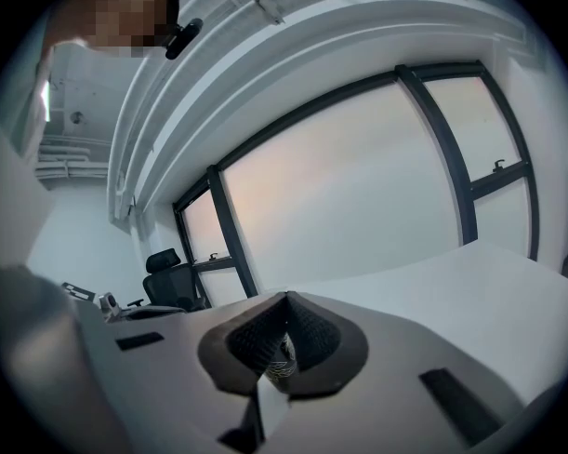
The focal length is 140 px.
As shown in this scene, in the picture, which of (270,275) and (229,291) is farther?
(229,291)

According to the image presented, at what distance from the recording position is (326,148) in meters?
0.922

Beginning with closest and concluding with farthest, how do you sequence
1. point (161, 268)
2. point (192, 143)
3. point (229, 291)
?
point (192, 143)
point (161, 268)
point (229, 291)

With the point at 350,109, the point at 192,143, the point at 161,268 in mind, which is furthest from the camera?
the point at 161,268

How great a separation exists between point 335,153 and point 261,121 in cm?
62.4

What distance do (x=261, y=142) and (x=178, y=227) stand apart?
5.271 ft

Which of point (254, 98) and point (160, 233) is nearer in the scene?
point (254, 98)

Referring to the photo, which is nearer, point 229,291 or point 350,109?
point 350,109

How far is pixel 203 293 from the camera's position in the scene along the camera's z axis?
1706 mm

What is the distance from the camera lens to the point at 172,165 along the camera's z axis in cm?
116.4

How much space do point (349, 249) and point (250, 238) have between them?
0.840 meters

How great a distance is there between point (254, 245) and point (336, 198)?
2.631 feet

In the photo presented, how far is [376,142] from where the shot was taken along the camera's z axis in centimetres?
77.3

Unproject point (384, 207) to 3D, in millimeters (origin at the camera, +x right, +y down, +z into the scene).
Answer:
(667, -125, 812)

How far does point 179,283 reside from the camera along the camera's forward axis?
116.6 cm

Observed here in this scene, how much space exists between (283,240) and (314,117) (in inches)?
40.21

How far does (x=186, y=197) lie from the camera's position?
1577 millimetres

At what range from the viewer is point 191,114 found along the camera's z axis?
32.30 inches

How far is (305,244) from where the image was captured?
1066mm

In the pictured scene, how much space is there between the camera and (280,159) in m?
1.076

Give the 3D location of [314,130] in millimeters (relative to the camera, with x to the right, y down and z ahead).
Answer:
(234, -738, 938)

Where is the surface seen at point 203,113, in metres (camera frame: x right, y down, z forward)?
(-0.654, -0.914, 0.850)

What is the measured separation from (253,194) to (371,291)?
110.2 cm
